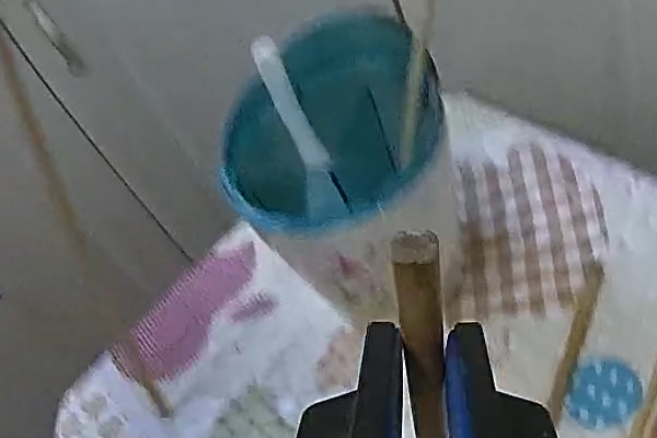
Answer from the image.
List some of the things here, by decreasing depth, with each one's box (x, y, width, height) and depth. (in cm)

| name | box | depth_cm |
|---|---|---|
| teal and white container | [220, 13, 242, 308] | 37.8 |
| white plastic utensil | [251, 36, 95, 186] | 35.5 |

